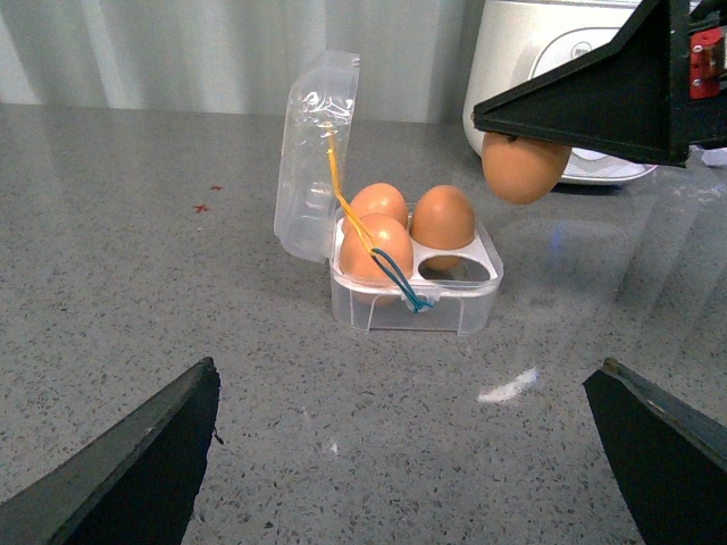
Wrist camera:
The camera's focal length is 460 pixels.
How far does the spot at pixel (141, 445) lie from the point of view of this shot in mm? Roughly 71 mm.
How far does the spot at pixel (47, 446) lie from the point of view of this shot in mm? Roughly 193 mm.
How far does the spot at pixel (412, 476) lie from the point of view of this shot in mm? Roughly 190 mm.
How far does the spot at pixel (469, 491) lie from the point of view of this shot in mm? Roughly 185 mm.
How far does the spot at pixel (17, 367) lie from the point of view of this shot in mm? Roughly 230 mm.
